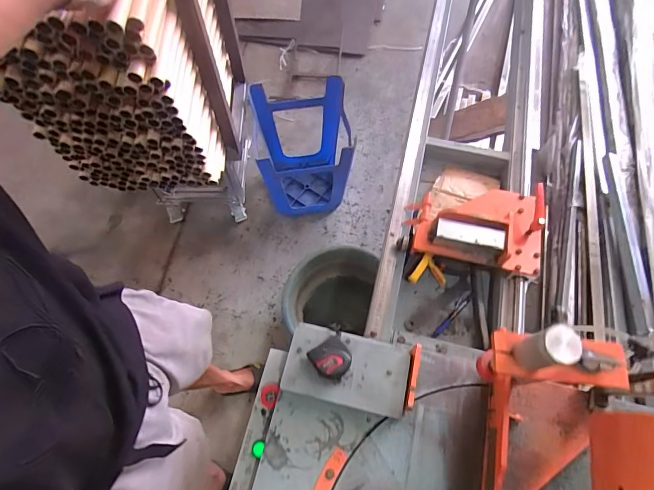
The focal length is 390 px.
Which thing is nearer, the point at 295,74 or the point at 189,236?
the point at 189,236

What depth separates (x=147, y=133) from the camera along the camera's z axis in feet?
2.921

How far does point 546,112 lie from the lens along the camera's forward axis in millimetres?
1788

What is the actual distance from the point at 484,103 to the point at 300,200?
3.153 ft

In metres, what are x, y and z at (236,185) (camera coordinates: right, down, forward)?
(-0.334, -0.219, 1.443)

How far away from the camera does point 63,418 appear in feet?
1.038

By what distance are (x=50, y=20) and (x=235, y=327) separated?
1.022 metres

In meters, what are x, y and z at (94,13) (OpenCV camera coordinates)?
(-0.371, -0.369, 0.627)

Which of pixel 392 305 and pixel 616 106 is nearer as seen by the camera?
pixel 392 305

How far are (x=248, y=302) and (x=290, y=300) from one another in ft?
0.513

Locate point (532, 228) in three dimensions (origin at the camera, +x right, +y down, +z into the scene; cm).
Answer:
(39.9, -3.2, 76.4)

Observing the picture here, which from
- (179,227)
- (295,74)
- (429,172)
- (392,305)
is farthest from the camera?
(295,74)

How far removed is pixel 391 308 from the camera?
812mm

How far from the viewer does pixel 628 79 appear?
173.3cm

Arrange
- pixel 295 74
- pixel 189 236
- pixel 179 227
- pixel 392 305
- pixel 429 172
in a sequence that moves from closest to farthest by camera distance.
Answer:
pixel 392 305 → pixel 429 172 → pixel 189 236 → pixel 179 227 → pixel 295 74

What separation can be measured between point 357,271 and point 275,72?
1107 millimetres

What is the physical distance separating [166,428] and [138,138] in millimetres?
628

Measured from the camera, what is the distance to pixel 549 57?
79.50 inches

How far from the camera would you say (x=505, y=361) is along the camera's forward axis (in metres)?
0.466

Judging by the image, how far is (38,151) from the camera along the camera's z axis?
1.508 meters

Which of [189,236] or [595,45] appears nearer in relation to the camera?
[189,236]

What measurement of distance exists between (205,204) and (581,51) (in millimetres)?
1851

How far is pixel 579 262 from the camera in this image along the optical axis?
143.3cm
